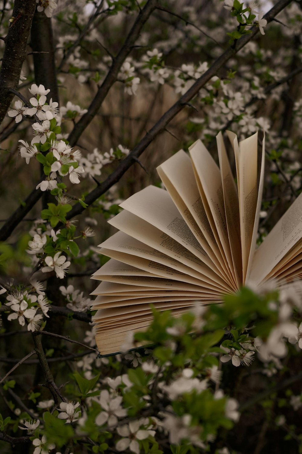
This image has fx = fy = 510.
### Compare the depth of the white blossom at [110, 409] and the book page at [231, 209]. Which is farther?
the book page

### For my depth test, please say which of the thin twig at [46, 370] and the green leaf at [57, 430] is the farther object.
the thin twig

### How much distance separates the camera from the cluster of white flowers at [36, 105] in inches?
17.3 in

